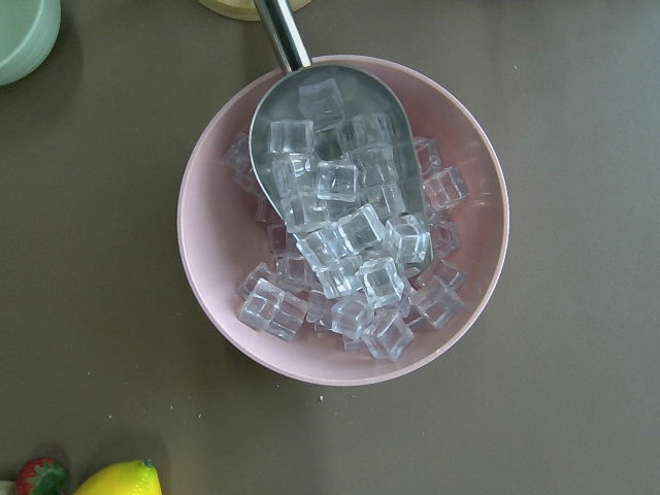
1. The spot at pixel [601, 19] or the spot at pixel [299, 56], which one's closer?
The spot at pixel [299, 56]
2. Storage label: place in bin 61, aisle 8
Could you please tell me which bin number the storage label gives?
The label gives bin 61.
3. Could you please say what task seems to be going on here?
It looks like clear, ice-like cubes are being scooped from a bowl.
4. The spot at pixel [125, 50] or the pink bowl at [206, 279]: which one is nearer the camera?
The pink bowl at [206, 279]
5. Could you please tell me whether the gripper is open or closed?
I can't tell, because no gripper fingers or jaws are visible in the photo.
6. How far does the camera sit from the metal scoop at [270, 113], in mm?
287 mm
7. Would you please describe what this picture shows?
A pink bowl holding clear cubes and a metal scoop sits on a brownish-grey surface, with part of a pale green container at the top left and a strawberry and a yellow lemon-like fruit at the bottom left.
